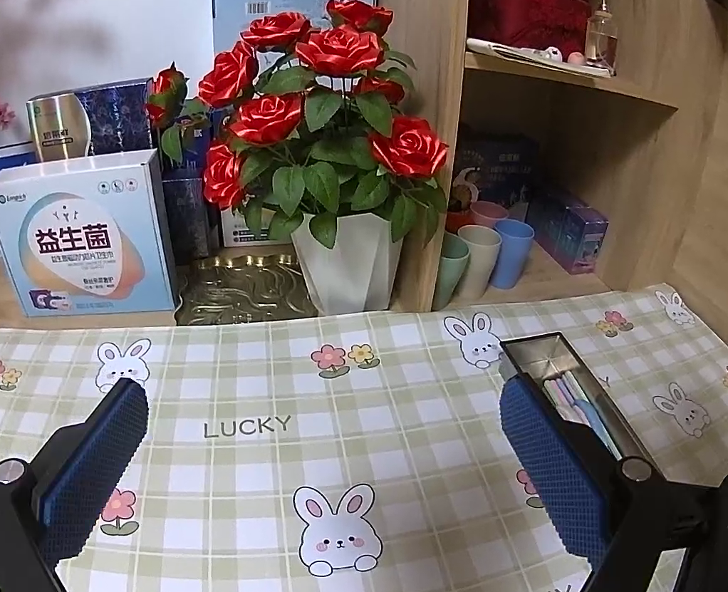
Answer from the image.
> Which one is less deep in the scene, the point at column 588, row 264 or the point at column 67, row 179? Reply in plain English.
That's the point at column 67, row 179.
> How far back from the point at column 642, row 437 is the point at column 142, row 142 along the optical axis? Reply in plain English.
Around 0.128m, I think.
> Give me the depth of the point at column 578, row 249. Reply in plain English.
Roughly 0.754m from the viewpoint.
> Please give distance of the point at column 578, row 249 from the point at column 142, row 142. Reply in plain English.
Around 0.774m.
